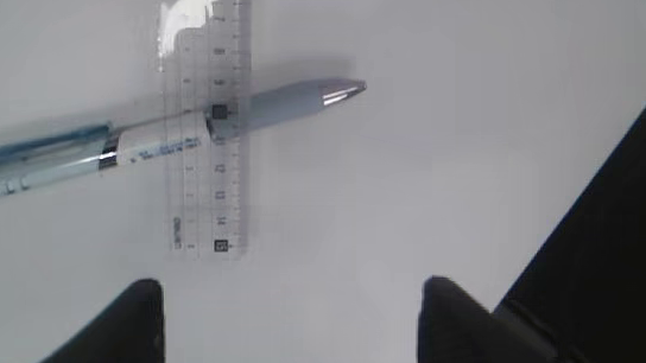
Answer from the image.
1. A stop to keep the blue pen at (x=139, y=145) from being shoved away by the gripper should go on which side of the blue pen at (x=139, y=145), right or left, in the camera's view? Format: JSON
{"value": "left"}
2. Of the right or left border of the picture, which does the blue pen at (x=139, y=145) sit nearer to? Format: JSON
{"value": "left"}
